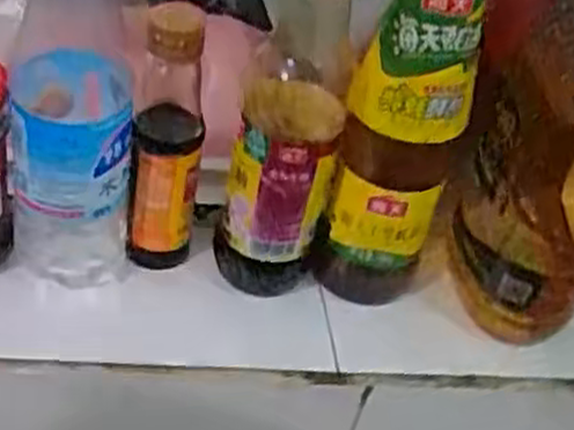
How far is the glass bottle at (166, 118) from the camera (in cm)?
53.4
